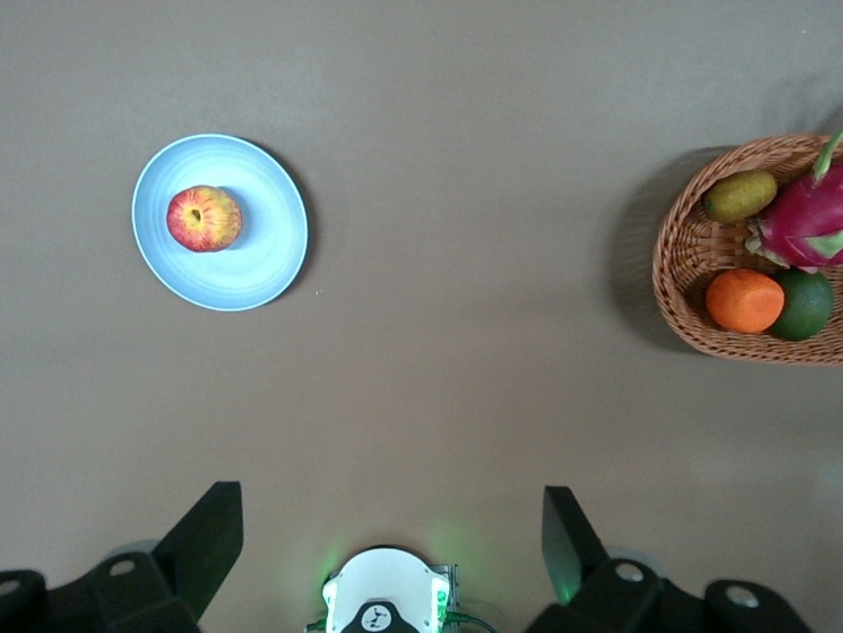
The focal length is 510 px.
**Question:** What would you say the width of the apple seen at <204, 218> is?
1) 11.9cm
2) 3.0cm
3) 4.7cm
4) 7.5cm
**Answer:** 4)

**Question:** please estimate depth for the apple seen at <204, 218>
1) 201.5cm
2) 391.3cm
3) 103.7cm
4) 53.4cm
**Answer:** 4)

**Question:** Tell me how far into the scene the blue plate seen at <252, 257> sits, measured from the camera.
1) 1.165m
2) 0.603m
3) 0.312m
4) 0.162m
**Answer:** 2)

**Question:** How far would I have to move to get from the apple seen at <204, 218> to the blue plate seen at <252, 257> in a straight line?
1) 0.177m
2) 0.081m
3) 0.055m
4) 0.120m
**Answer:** 2)

